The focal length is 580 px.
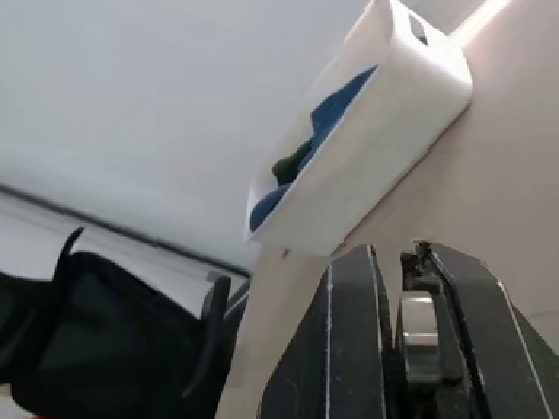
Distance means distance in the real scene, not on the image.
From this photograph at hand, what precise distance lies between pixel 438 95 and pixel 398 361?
1.371ft

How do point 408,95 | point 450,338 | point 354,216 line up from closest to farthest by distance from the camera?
point 450,338 → point 408,95 → point 354,216

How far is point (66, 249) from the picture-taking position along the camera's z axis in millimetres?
1174

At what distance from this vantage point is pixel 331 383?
0.063 m

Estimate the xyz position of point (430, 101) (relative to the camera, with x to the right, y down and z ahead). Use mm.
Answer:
(122, -88, 457)

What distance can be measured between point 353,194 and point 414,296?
457 millimetres

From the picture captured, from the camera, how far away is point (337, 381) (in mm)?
63

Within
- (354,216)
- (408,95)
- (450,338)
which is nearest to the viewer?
(450,338)

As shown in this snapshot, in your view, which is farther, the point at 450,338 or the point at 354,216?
the point at 354,216

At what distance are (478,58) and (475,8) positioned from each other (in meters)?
0.075

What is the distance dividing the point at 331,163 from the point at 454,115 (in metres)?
0.112

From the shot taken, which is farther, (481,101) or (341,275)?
(481,101)

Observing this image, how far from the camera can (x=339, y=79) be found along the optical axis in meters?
0.556

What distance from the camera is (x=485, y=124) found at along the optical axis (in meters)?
0.437

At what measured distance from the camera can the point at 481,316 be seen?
69mm

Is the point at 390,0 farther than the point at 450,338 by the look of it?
Yes

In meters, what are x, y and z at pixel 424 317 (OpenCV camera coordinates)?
(0.018, 0.013, 0.069)

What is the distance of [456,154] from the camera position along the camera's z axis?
45.8cm

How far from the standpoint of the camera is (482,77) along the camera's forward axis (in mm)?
467

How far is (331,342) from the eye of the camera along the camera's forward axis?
6.8cm

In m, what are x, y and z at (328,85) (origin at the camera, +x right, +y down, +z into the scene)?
(0.049, -0.123, 0.566)

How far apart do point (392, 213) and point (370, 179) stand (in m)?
0.037
